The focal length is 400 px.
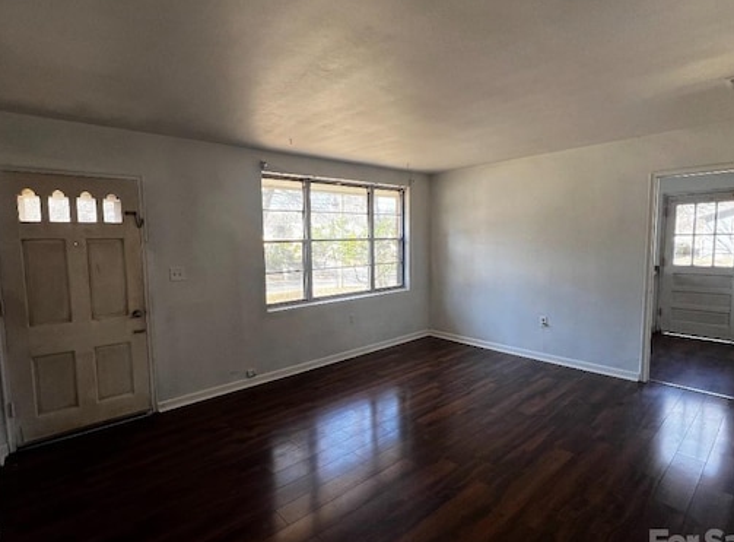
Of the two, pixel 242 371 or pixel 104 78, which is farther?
pixel 242 371

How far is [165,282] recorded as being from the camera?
3.38m

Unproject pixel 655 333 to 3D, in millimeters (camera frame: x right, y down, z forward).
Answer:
(4192, 922, 6307)

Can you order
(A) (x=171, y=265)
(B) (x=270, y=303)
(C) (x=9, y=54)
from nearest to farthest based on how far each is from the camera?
(C) (x=9, y=54), (A) (x=171, y=265), (B) (x=270, y=303)

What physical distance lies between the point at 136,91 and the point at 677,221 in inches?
275

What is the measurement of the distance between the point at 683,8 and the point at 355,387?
11.4 ft

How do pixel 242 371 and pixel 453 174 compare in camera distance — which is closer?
pixel 242 371

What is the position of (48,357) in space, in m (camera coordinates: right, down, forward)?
(-2.39, 0.65, 2.82)

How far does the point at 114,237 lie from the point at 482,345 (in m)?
4.46

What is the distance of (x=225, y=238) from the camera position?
3.76 metres

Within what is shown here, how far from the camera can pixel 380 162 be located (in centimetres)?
487

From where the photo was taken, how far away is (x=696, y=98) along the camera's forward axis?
9.73 feet

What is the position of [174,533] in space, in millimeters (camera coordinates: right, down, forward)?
(-997, 1351, 1989)

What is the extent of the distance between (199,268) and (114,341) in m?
0.92

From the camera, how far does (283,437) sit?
2988mm

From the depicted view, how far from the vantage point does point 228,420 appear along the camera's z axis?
10.6 feet

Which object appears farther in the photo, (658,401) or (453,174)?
(453,174)

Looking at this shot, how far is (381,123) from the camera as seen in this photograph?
127 inches

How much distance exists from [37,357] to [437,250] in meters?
4.76

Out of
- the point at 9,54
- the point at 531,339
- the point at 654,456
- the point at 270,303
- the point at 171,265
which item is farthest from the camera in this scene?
the point at 531,339

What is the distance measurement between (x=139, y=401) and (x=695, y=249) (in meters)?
7.23

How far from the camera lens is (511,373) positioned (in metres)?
4.48

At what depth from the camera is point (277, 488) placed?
2386 millimetres
